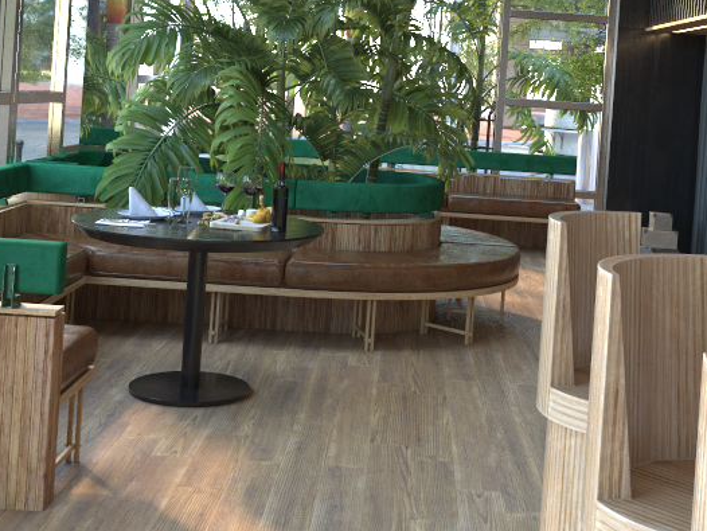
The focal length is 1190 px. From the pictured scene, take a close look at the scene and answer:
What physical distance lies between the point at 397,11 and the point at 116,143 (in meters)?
1.86

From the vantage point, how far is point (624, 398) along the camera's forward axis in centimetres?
215

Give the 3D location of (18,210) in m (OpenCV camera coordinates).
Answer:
(-1.83, -0.31, 6.66)

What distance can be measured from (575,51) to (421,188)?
449 cm

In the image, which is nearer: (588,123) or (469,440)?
(469,440)

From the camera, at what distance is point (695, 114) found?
10562 mm

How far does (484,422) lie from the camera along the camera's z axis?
206 inches

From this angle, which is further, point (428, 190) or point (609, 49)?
point (609, 49)

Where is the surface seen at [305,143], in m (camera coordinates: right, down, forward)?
(-0.43, -1.11, 10.81)

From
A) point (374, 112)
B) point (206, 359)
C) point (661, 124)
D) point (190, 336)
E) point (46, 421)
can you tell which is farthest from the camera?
point (661, 124)

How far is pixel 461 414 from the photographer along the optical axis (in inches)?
210

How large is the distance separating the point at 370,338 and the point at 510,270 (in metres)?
0.97

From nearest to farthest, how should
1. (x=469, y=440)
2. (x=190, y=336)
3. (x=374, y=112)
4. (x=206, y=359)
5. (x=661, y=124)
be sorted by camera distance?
(x=469, y=440) → (x=190, y=336) → (x=206, y=359) → (x=374, y=112) → (x=661, y=124)

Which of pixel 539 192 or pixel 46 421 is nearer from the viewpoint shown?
pixel 46 421

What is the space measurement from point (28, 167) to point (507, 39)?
5321mm

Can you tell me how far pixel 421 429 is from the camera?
5.07 metres

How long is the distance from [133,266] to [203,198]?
64cm

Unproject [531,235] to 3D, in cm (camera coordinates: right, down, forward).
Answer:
(162, -27, 1085)

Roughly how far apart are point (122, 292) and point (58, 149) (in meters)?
0.89

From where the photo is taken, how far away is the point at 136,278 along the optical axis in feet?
20.8

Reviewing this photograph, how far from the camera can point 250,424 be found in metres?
5.03

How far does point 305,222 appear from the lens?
18.3ft

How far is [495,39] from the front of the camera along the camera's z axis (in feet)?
35.3
